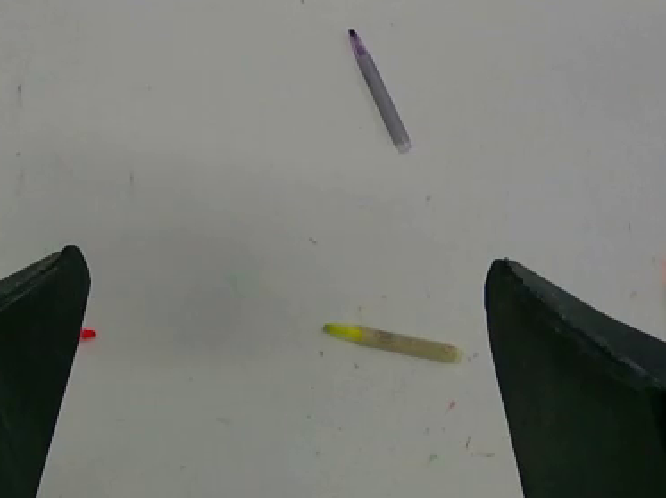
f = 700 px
Left or right of the gripper: the thin yellow marker pen located at 381,340? right
How far away along the pointing direction is the grey-purple pen located at 384,104 from the gripper fingertips? I need it in inches. Just the number. 12.3
Left or right of the gripper: the grey-purple pen located at 384,104? right
